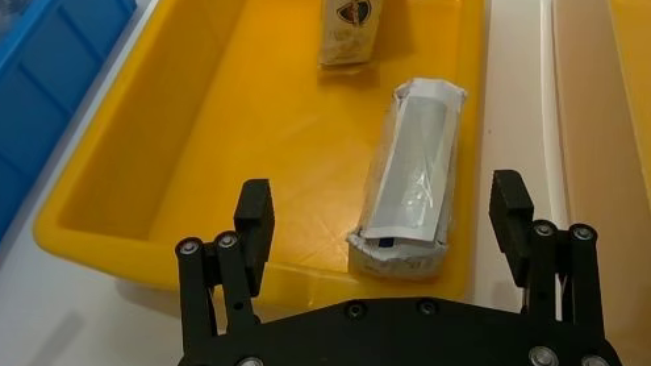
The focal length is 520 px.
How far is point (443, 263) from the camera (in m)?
0.185
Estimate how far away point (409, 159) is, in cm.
17.6
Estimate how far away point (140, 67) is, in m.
0.260
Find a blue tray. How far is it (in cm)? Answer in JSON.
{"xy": [9, 95], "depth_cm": 28.2}
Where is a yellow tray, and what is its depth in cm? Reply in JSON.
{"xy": [220, 100], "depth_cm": 32.8}
